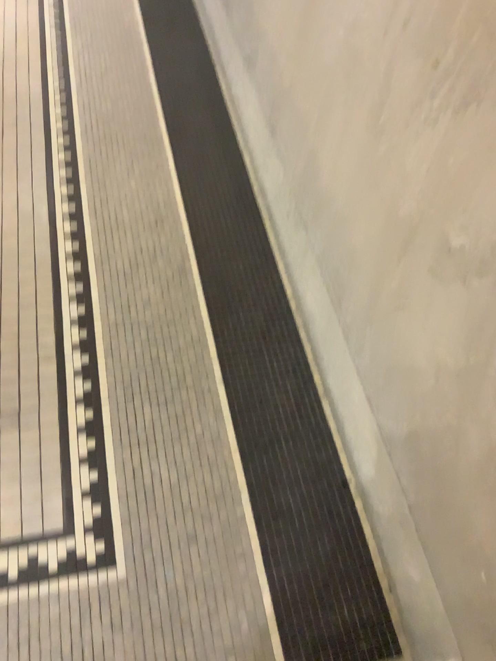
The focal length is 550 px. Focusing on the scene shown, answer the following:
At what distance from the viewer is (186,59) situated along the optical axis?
233 cm

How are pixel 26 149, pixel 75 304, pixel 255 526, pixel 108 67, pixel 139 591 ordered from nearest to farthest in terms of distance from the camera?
pixel 139 591
pixel 255 526
pixel 75 304
pixel 26 149
pixel 108 67

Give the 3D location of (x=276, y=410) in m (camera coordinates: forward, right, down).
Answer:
(1.49, 0.07, 0.22)

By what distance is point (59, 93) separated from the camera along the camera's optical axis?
2.06m

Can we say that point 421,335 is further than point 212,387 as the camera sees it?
No

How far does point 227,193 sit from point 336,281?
28.1 inches

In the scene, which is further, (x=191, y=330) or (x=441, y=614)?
(x=191, y=330)

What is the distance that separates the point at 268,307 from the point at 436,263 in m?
0.77

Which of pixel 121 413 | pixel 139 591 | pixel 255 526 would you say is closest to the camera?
pixel 139 591

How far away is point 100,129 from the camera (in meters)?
1.99

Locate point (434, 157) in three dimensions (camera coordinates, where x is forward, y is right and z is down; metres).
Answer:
(0.94, 0.32, -0.30)

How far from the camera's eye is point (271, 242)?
1831 millimetres

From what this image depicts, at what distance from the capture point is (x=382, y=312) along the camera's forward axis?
1165 mm

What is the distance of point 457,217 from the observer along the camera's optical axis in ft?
2.95

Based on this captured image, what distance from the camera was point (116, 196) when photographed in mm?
1821

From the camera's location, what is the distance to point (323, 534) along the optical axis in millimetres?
1323

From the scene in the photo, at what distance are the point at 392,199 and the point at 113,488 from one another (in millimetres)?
900

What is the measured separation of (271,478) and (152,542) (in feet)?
1.07

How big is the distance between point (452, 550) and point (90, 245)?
1.28 m

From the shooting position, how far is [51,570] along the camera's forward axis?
118cm

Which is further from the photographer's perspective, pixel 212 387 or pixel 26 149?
pixel 26 149

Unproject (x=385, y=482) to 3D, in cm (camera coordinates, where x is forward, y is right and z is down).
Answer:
(123, 30, 35)

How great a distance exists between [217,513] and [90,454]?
338mm
